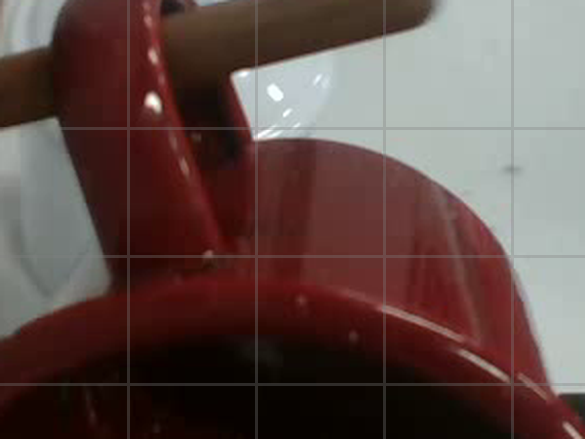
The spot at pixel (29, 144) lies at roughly 43.2 centimetres from the camera.
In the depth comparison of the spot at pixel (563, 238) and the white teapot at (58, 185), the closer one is the white teapot at (58, 185).
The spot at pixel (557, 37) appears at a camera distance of 64.2 centimetres.
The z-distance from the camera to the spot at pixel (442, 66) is 61.4 centimetres.
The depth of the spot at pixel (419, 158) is 57.0 centimetres.
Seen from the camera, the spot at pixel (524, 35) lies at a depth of 63.9 centimetres.
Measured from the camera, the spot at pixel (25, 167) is 44.8 centimetres away.
